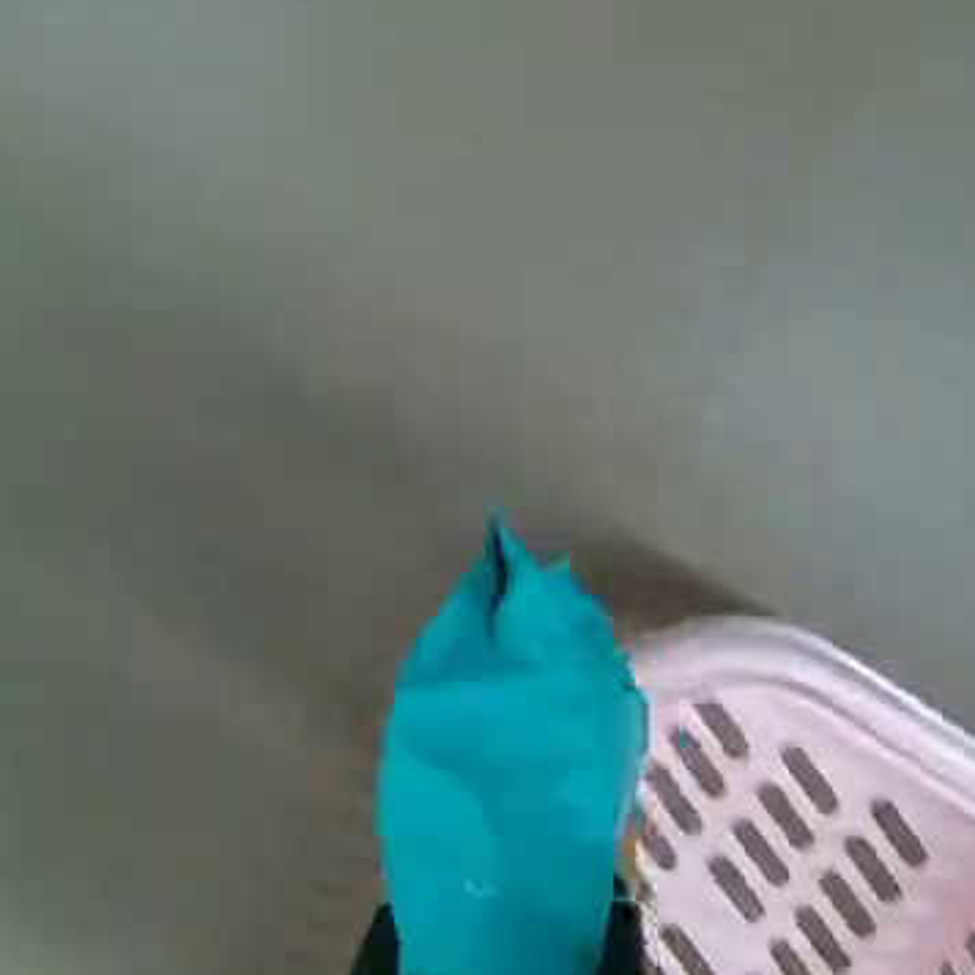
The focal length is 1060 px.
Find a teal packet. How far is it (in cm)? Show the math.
Pixel: (518, 724)
Opposite edges: (385, 864), (610, 901)
Size in pixels = √((610 − 385)² + (901 − 864)²) = 228 px
True size ≈ 2.7 cm
Depth = focal length × true size / size in pixels = 1060 × 2.7 / 228 = 12.6 cm
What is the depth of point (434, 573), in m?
0.421
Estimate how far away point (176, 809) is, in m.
0.449
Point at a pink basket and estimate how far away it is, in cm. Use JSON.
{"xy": [858, 875], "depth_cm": 42.3}
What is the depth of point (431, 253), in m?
0.401
